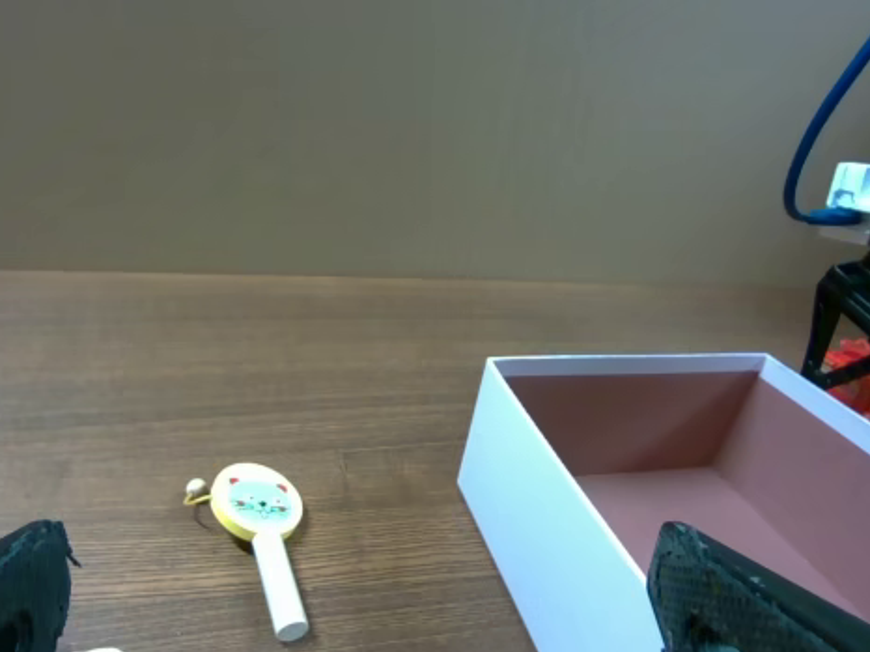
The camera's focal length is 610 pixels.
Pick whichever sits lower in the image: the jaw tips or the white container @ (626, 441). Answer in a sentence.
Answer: In the image, the jaw tips appear lower than the white container @ (626, 441).
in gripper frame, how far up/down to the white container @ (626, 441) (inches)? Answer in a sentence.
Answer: You'd move 6.0 inches down.
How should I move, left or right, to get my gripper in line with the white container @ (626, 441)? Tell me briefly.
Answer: Right, that's it.
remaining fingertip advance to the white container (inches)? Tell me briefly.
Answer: Still 9.5 inches.
